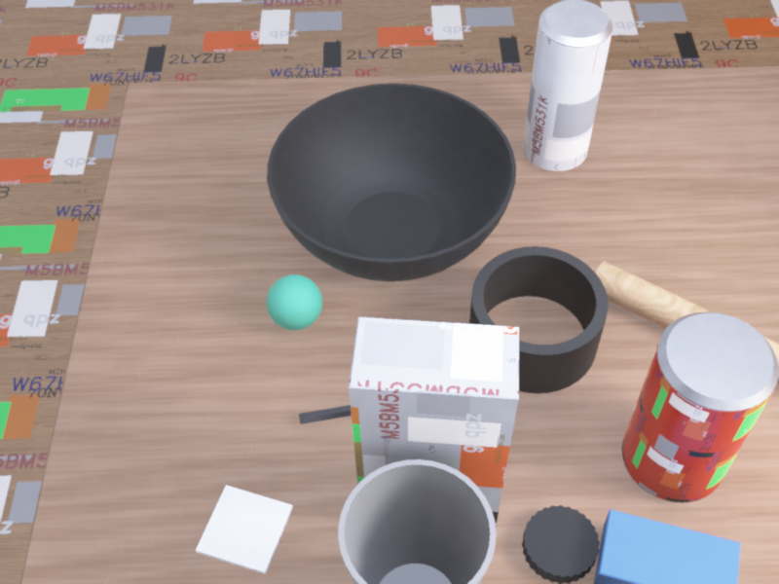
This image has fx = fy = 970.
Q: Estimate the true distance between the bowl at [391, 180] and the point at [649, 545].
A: I'd say 35.2 centimeters.
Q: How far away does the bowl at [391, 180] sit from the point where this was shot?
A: 78.0 centimeters, roughly.
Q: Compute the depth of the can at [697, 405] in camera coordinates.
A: The camera is 52.3 centimeters from the can at [697, 405].
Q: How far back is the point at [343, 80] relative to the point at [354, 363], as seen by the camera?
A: by 38.2 centimeters
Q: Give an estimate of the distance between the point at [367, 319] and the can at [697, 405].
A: 18.5 centimeters
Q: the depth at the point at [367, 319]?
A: It's about 50.0 centimeters away.
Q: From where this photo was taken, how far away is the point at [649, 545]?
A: It's 57.2 centimeters away.
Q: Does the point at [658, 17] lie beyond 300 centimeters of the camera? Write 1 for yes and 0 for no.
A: 0
